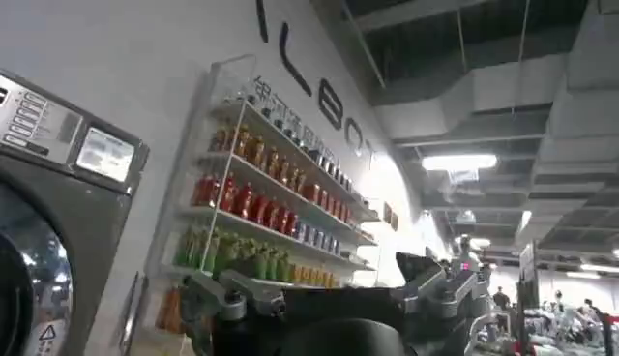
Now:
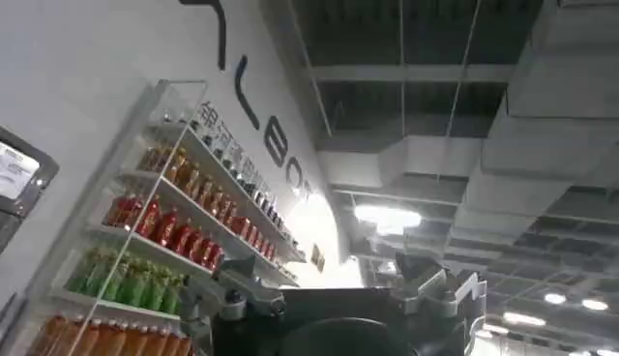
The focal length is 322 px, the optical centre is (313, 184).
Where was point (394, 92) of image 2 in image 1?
[448, 23]
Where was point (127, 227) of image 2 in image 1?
[212, 205]
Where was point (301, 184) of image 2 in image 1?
[362, 143]
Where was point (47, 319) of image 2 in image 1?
[165, 291]
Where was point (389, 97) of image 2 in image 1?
[443, 31]
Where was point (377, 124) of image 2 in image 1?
[434, 65]
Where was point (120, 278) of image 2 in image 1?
[215, 251]
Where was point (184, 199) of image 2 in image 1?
[255, 173]
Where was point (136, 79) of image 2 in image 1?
[191, 67]
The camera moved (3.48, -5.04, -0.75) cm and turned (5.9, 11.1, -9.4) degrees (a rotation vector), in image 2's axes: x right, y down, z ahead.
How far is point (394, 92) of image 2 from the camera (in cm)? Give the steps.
Match in image 1: (448, 23)
Lens distortion: small
With the camera's turn undone = (448, 23) rotated by (-5.9, -11.1, 9.4) degrees = (395, 88)
Parallax in y = 88 - 92 = -4 px, too small to triangulate
Estimated depth ~ 452.5 cm
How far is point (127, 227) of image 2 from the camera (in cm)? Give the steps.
Match in image 1: (212, 205)
Lens distortion: small
With the camera's turn undone = (212, 205) rotated by (-5.9, -11.1, 9.4) degrees = (132, 218)
Parallax in y = 218 - 227 = -9 px, too small to triangulate
Estimated depth ~ 159.1 cm
